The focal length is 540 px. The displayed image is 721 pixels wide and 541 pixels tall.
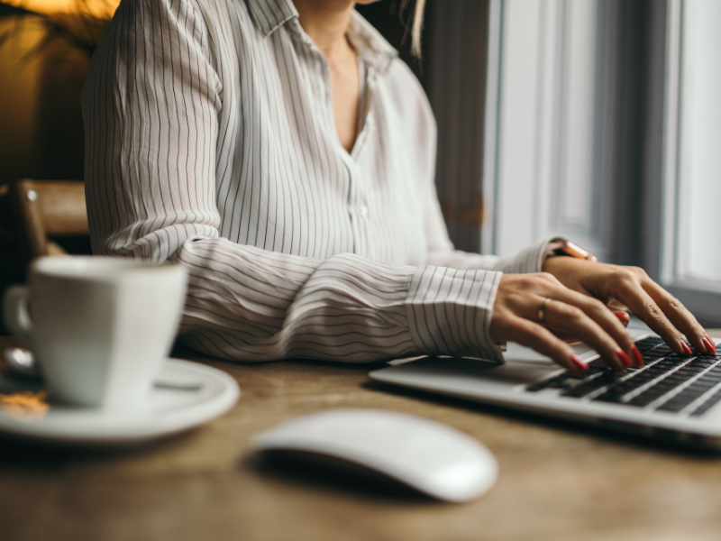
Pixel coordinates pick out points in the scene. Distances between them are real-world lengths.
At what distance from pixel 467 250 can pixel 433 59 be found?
0.73m

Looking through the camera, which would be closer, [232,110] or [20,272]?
[232,110]

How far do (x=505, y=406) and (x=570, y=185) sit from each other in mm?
1427

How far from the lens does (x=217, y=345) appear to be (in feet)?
1.85

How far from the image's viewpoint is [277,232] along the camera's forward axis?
0.76 m

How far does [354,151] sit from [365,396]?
1.89ft

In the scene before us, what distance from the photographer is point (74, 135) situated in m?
2.09

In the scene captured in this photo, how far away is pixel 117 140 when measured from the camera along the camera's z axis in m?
0.61

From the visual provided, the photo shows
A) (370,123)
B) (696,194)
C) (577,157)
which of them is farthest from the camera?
(577,157)

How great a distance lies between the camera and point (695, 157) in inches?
54.3

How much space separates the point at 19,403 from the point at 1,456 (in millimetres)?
30

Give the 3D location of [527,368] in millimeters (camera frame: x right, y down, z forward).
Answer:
(152, 89, 493)

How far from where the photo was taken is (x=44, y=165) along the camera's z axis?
2064 millimetres

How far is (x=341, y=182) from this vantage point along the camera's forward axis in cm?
85

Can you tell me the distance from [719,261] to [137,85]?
1.37 metres

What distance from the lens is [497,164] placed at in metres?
1.76

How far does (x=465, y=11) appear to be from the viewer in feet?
6.09

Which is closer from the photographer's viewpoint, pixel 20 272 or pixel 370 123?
pixel 370 123

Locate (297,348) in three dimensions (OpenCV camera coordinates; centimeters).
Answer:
(-6, 8, 56)

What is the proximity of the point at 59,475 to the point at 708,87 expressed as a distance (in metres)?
1.59

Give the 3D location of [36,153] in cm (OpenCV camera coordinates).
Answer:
(-123, -44, 205)

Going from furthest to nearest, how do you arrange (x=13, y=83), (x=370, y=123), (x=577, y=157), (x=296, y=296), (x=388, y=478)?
(x=13, y=83) → (x=577, y=157) → (x=370, y=123) → (x=296, y=296) → (x=388, y=478)

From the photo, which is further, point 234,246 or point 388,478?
point 234,246
